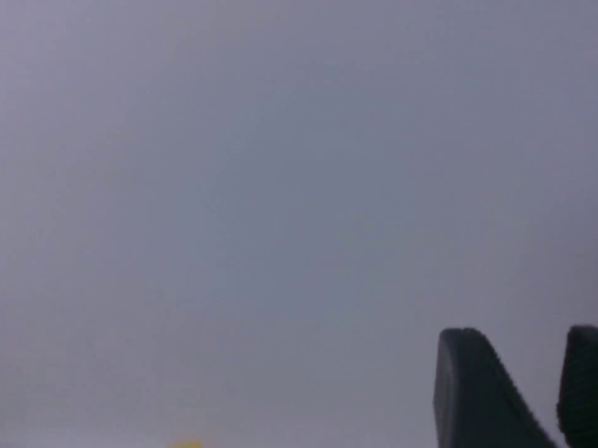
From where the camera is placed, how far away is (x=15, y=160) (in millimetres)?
552

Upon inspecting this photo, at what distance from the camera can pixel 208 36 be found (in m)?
0.54

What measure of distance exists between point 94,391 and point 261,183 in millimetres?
276

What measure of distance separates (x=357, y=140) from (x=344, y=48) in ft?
0.29

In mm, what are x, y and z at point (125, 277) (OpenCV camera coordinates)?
(-176, 55, 572)

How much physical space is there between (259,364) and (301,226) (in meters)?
0.15

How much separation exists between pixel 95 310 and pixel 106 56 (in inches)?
9.86

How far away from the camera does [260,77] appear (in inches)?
21.53

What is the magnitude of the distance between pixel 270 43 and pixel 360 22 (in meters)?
0.09

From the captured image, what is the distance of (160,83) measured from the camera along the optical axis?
0.55 metres

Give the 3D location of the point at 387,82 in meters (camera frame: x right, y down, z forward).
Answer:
(0.085, -0.137, 0.552)

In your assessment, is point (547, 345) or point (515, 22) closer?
point (515, 22)

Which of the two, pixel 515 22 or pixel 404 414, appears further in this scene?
pixel 404 414

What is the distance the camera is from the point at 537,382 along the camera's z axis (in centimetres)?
60.0

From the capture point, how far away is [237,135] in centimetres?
55.6

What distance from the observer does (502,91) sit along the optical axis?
0.56 m

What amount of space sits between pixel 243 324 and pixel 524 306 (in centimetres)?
29.3

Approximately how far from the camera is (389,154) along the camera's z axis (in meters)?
0.56

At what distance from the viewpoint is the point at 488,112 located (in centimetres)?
56.1

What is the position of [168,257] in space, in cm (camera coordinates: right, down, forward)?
(-13.2, 3.4, 57.1)
